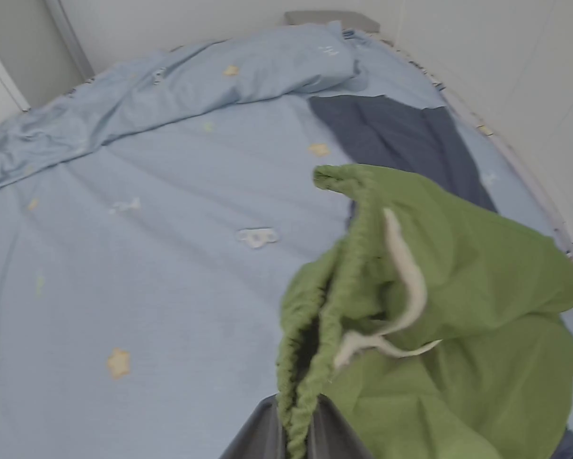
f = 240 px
Would you say the point at (169,169) sits under 1 meter away from the camera? (yes/no)
=> yes
For this photo, is the point at (127,350) or the point at (209,213) closer to the camera? Use a full sentence.
=> Weighing the point at (127,350) against the point at (209,213) for camera distance, the nearer is the point at (127,350).
How do the point at (204,55) and the point at (259,202) compare, which is closer to the camera? Use a full sentence.
=> Of the two, the point at (204,55) and the point at (259,202), the one nearest the camera is the point at (259,202).
Less than 0.6 meters between the lens and the point at (151,257)? (yes/no)
=> yes
